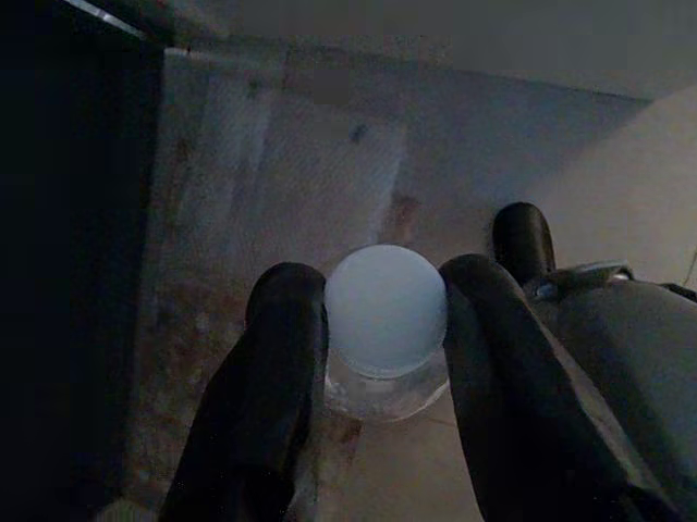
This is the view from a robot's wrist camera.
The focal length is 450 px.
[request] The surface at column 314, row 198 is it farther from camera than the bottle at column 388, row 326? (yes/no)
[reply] yes
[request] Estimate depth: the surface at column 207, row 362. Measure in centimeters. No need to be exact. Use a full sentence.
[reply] Along the camera's viewing axis, the surface at column 207, row 362 is 76 centimeters out.
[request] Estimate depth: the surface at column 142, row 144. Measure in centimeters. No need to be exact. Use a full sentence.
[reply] The surface at column 142, row 144 is at a depth of 70 centimeters.
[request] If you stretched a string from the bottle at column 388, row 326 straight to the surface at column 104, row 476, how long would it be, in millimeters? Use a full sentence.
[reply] The Euclidean distance from the bottle at column 388, row 326 to the surface at column 104, row 476 measures 1022 millimeters.
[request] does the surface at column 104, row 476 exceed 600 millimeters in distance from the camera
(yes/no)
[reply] yes
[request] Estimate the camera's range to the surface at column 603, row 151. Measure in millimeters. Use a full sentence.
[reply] The camera sees the surface at column 603, row 151 at a depth of 572 millimeters.
